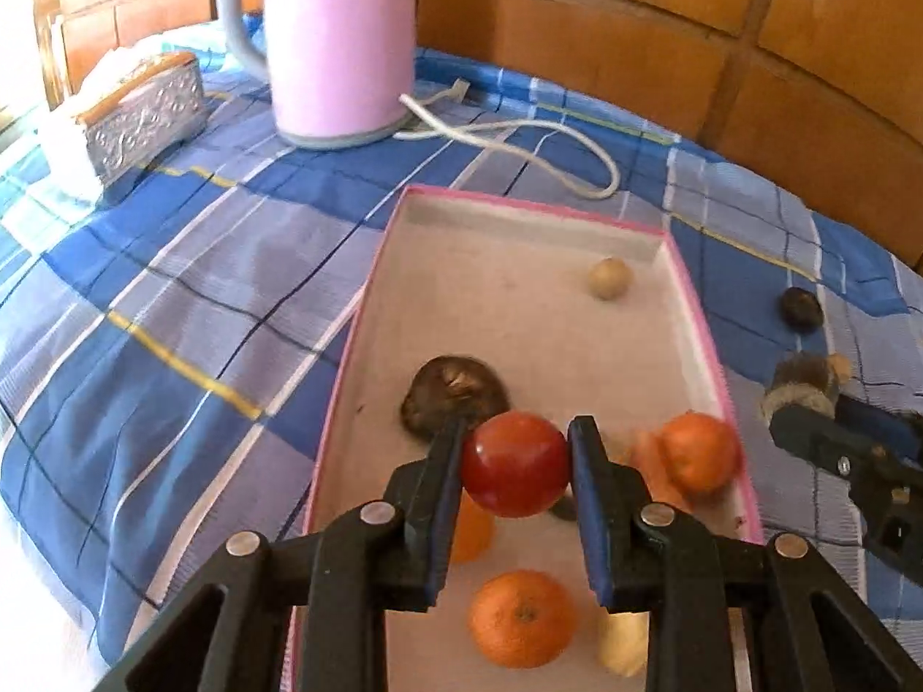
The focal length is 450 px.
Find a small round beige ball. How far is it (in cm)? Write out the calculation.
Position in the image: (610, 280)
Opposite edges: (593, 296), (625, 264)
Size in pixels = sqrt((625 - 593)^2 + (296 - 264)^2) = 45 px
True size: about 2.9 cm
Distance from the camera = focal length * true size / size in pixels = 450 * 2.9 / 45 = 29.0 cm
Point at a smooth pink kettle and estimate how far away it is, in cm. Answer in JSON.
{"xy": [340, 20], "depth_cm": 29.2}
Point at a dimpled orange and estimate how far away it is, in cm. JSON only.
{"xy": [522, 620], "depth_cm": 12.4}
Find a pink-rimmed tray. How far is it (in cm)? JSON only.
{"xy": [694, 313], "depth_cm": 25.6}
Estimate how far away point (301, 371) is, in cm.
21.3
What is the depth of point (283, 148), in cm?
36.2
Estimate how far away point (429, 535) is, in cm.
7.6
